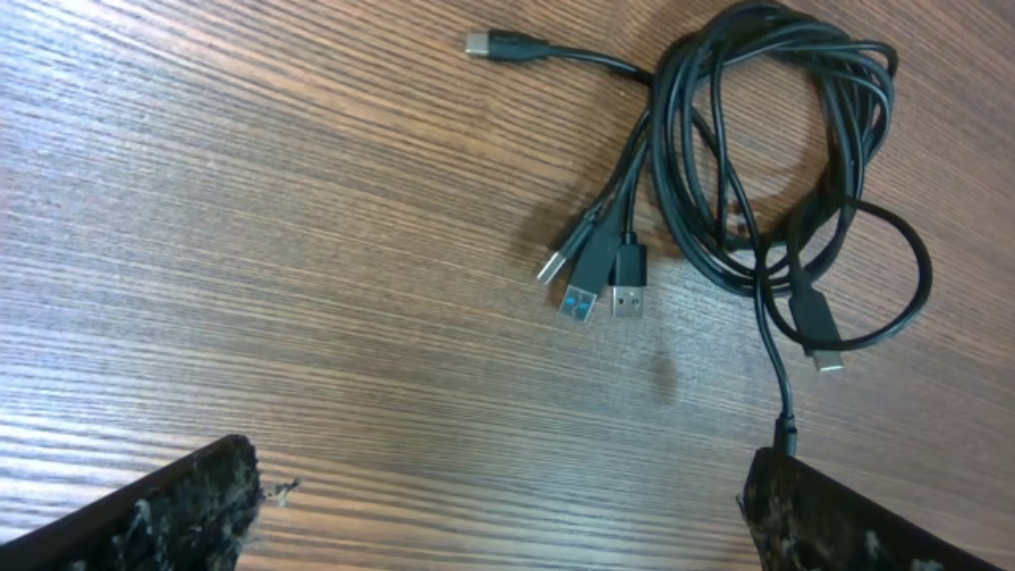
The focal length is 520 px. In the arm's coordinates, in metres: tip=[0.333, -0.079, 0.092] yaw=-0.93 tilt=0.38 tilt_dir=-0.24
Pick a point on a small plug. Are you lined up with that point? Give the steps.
Small plug: at (628, 275)
Where the gripper would land: (424, 317)
Error right in the picture ≈ 0.079 m
Error up in the picture ≈ 0.014 m
Picture right, in the arm's axes = (cos(yaw), sin(yaw)) = (cos(-0.93), sin(-0.93)) = (0.598, -0.802)
Picture up, in the arm's axes = (-sin(yaw), cos(yaw)) = (0.802, 0.598)
Move = error right × picture right + error up × picture up = 0.079 × (0.598, -0.802) + 0.014 × (0.802, 0.598) = (0.058, -0.055) m
New position = tip + move = (0.333, -0.079) + (0.058, -0.055) = (0.391, -0.134) m
Distance to move = √(0.058² + (-0.055)²) = 0.080 m
Lined up (within 0.02 m)? 0.080 ≥ 0.02, so no
